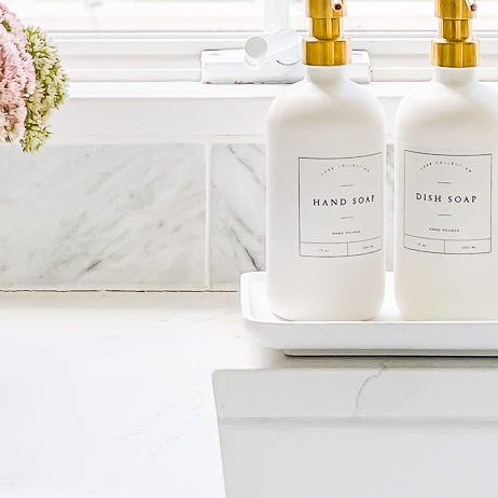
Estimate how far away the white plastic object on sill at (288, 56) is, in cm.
129.3
